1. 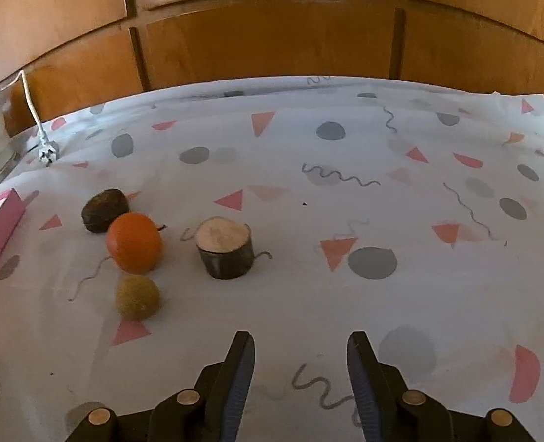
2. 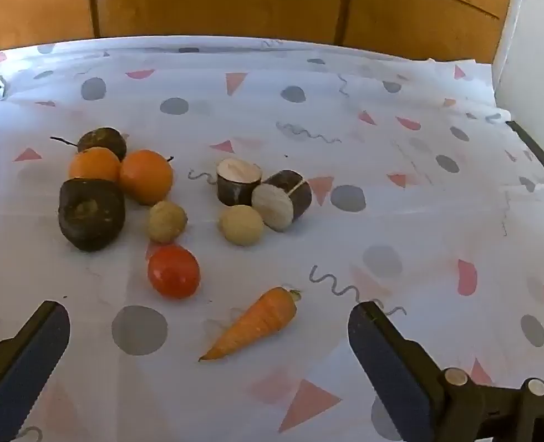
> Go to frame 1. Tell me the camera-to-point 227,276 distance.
0.177 meters
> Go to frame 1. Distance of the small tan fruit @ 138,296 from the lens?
0.151 meters
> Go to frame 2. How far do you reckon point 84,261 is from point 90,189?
0.047 meters
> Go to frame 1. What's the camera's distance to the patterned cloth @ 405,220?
0.208 meters
